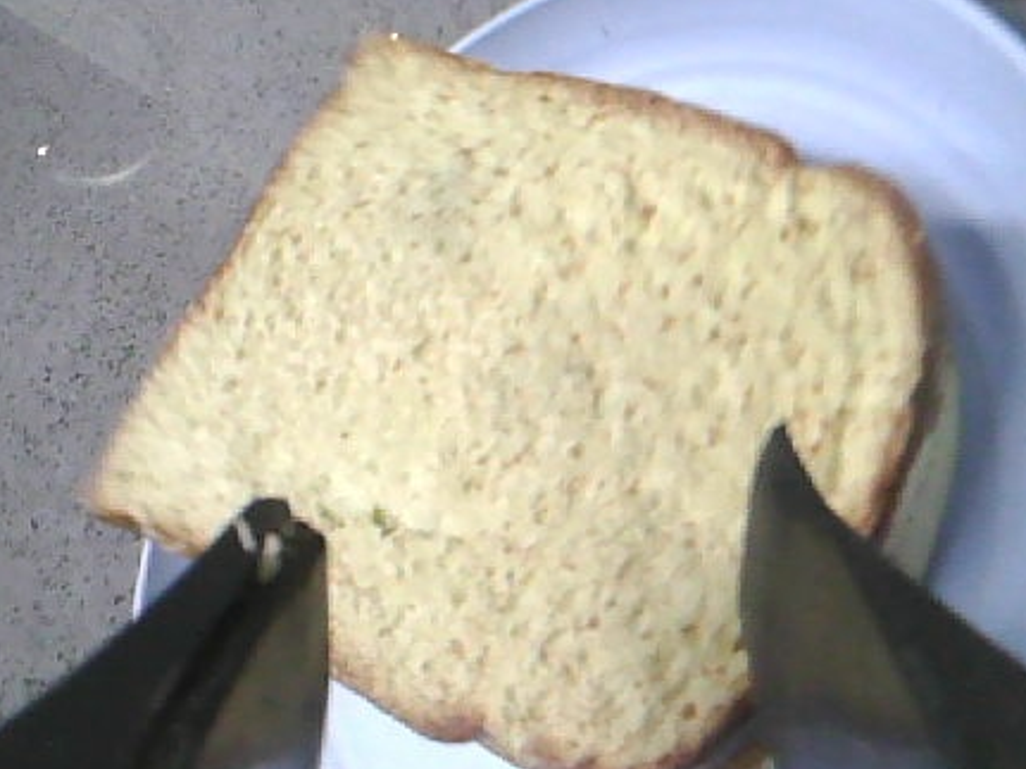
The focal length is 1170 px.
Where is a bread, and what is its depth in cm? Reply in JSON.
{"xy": [513, 322], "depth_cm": 20.2}
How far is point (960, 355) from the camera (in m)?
0.20
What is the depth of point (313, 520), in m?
0.20
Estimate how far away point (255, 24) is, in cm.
42.4
